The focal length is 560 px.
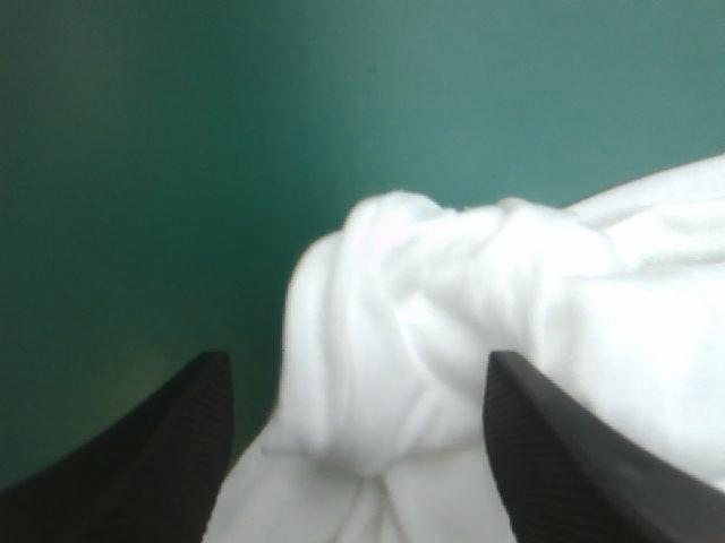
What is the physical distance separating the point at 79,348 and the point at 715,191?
20.1 centimetres

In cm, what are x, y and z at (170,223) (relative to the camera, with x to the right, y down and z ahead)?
(-6.1, -0.7, 18.3)

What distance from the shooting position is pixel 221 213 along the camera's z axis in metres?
0.181

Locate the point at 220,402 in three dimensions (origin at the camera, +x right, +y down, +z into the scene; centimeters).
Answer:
(-2.7, 3.1, 10.9)

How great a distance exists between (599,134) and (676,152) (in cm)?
2.3

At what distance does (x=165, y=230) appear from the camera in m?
0.183

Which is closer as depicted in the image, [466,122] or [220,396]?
[220,396]

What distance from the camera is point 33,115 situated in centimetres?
18.7

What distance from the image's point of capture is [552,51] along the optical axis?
17.1cm

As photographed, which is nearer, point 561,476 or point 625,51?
point 561,476

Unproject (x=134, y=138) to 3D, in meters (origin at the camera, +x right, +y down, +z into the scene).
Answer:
(-0.073, -0.034, 0.184)

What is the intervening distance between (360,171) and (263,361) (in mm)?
69

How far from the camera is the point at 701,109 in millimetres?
167

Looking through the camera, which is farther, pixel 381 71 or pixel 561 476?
pixel 381 71

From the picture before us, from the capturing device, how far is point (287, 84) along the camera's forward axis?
0.179 meters

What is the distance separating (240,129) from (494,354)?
110mm

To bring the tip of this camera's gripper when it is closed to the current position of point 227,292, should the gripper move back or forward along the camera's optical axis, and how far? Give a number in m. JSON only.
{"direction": "forward", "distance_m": 0.062}

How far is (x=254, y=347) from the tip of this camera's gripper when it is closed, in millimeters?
71

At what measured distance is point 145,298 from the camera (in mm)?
184

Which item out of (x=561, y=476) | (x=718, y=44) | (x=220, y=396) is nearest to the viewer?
(x=561, y=476)

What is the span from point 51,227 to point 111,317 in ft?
0.118

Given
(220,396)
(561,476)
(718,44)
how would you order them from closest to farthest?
(561,476)
(220,396)
(718,44)

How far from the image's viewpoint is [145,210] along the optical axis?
0.603 feet

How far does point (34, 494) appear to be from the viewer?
0.222 ft

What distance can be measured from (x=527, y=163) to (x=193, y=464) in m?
0.127

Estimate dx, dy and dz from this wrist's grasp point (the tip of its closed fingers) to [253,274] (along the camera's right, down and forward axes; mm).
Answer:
(-35, -22, 61)

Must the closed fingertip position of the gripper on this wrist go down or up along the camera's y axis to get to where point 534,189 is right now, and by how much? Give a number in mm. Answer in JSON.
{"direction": "up", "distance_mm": 48}
